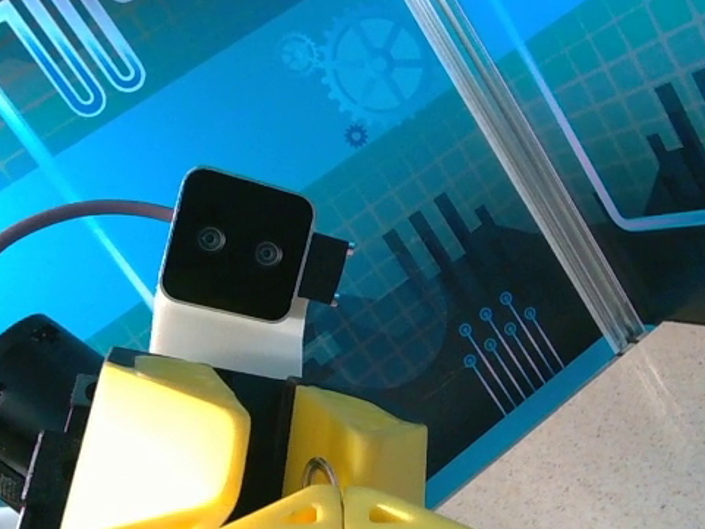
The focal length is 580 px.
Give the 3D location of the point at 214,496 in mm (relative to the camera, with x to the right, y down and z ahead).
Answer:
(-21, 36, 86)

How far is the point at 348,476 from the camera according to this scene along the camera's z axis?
0.10m

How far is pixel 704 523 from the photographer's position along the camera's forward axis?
1.497 ft

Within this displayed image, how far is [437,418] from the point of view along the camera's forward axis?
768mm

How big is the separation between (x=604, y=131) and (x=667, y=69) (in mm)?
117

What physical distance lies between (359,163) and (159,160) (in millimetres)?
247

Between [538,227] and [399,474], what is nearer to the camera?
[399,474]

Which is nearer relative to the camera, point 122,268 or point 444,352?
point 122,268

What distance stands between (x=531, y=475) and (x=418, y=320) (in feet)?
0.78

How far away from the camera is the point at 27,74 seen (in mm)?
645

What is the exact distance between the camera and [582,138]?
0.70m

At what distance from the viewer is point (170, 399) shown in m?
0.10

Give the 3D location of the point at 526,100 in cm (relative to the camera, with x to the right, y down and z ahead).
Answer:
(22.1, -20.7, 74.6)

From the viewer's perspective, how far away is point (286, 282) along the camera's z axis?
185mm

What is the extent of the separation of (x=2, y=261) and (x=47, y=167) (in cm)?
11.8

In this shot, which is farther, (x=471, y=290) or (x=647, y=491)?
(x=471, y=290)

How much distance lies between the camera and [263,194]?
182mm

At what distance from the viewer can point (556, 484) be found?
1.953 ft

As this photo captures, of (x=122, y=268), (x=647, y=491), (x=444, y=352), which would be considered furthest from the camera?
(x=444, y=352)

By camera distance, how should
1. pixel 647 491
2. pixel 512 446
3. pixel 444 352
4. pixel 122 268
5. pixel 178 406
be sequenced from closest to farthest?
pixel 178 406
pixel 647 491
pixel 122 268
pixel 512 446
pixel 444 352

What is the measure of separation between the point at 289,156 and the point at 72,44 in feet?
0.90

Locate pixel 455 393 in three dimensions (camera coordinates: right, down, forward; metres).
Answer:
(0.139, 0.176, 0.774)

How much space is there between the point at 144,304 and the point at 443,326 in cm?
38.3
